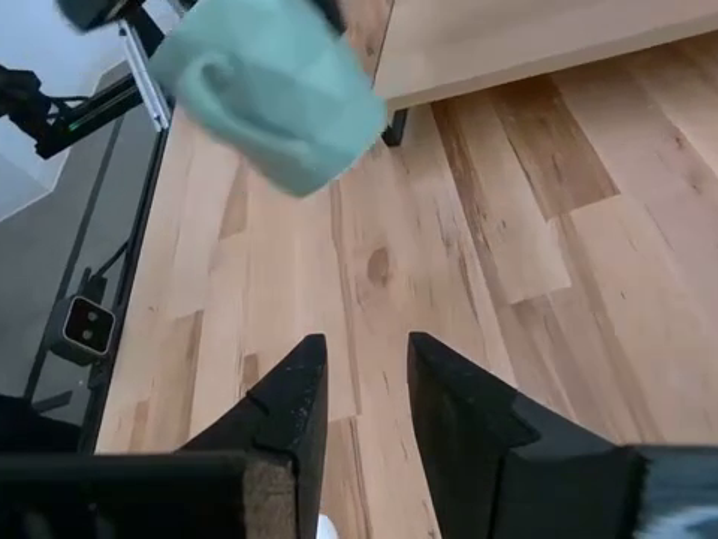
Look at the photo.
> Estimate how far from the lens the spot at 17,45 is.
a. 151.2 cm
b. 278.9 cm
b.
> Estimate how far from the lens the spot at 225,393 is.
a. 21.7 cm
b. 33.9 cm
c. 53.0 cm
b.
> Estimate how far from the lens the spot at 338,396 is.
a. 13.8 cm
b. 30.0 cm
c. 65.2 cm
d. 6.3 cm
b.
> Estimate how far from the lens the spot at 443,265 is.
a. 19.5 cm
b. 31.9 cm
b.
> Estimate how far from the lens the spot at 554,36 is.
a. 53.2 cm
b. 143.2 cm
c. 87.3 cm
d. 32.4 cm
d.
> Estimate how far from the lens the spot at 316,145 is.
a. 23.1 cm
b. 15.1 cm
a.
